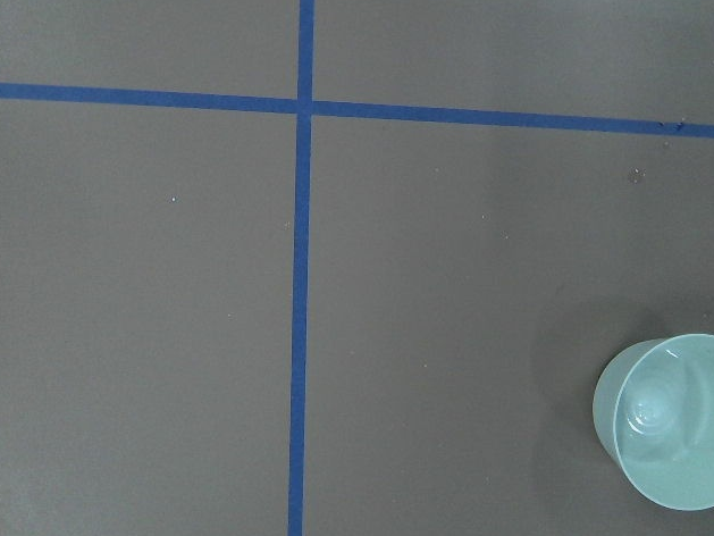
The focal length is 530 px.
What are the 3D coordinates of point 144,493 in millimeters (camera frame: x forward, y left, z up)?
(361, 146, -155)

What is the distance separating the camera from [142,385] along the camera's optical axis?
0.360 metres

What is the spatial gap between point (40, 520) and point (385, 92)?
1.243 ft

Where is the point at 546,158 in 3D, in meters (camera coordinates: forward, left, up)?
(0.392, -0.141, 0.081)

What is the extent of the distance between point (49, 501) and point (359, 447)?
0.700 ft

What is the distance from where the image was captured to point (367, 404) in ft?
1.242

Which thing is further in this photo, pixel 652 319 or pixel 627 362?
pixel 652 319

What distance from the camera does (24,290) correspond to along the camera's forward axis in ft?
1.148

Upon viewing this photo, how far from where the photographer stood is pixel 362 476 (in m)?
0.379

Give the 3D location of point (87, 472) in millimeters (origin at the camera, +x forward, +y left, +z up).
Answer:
(357, 183, -140)

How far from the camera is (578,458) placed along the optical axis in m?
0.398

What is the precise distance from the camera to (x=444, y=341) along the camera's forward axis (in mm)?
385

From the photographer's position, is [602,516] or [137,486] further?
[602,516]

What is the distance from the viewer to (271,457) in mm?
371

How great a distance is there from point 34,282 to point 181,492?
0.571 ft

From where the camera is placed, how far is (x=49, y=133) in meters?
0.350

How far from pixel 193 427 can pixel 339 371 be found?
4.25 inches

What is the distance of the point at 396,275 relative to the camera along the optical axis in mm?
380

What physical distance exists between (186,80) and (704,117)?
1.273 feet

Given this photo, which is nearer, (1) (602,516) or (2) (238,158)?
(2) (238,158)

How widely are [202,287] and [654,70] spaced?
37.3 centimetres
